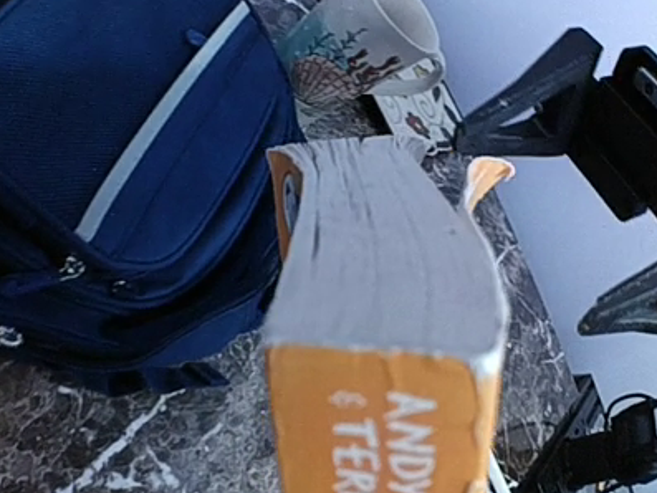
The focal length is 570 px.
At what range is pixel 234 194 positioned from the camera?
0.329m

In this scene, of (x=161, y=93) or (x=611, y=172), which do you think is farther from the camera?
(x=161, y=93)

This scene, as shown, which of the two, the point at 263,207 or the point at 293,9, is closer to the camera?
the point at 263,207

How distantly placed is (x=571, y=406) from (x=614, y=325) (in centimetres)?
59.7

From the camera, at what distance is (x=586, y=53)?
0.722 ft

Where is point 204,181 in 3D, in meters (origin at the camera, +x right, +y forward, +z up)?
(-0.069, 0.308, 0.036)

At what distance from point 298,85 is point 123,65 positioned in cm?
19.2

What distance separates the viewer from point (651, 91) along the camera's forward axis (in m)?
0.220

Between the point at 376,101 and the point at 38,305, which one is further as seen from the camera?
the point at 376,101

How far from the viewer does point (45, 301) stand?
24.1 cm

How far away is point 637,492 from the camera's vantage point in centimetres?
76.0

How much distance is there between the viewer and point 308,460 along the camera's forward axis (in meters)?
0.052

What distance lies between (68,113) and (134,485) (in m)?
0.191

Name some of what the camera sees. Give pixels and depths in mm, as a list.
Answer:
- pale printed mug (359, 25): 397 mm

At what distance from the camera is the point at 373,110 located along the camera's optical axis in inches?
23.78

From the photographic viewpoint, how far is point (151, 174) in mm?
283

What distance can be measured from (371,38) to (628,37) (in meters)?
0.516

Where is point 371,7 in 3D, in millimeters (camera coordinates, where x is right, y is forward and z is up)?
(29, 386, 173)
